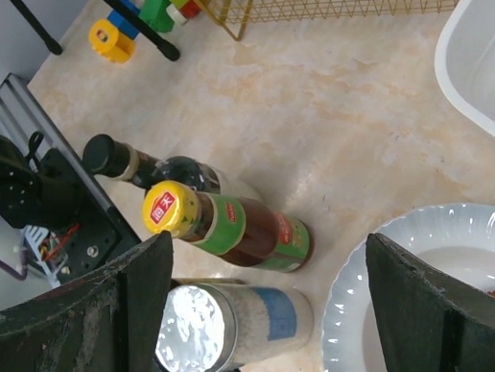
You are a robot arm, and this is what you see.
What vertical direction in the picture is the silver-lidded jar seen at (232, 326) from the plate seen at (489, 245), up or down?
(a) down (b) up
a
The plate seen at (489, 245) is where the black-lidded jar seen at (113, 159) has to end up. Which way does it move, left or right?
(a) right (b) left
a
is the gripper left of the silver-lidded jar seen at (232, 326)?
(a) Yes (b) No
b
To drag the black-lidded jar seen at (113, 159) across to the silver-lidded jar seen at (232, 326), does it go up or down in the image?
(a) up (b) down
b
Versus the silver-lidded jar seen at (232, 326), is the black-lidded jar seen at (113, 159) closer or farther in camera depth?
(a) farther (b) closer
a
